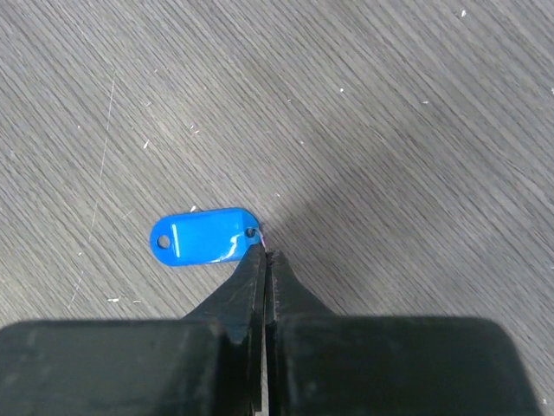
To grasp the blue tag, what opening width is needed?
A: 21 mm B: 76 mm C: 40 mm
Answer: A
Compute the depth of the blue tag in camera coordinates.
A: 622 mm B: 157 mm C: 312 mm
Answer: B
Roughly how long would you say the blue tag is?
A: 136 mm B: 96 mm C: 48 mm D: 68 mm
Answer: C
